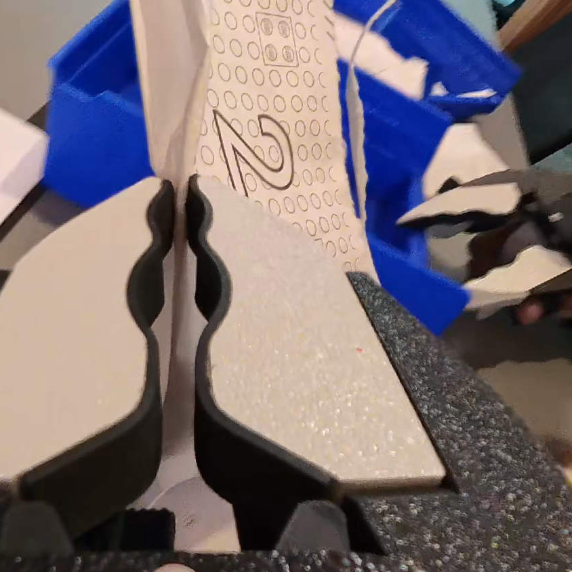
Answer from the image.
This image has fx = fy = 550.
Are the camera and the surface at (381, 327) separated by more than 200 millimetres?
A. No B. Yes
A
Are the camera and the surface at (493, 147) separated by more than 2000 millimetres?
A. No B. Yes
A
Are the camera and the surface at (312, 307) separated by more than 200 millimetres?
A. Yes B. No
B
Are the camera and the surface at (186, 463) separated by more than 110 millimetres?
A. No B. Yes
B
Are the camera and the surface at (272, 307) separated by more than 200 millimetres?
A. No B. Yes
A
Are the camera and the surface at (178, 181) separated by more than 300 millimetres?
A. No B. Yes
A
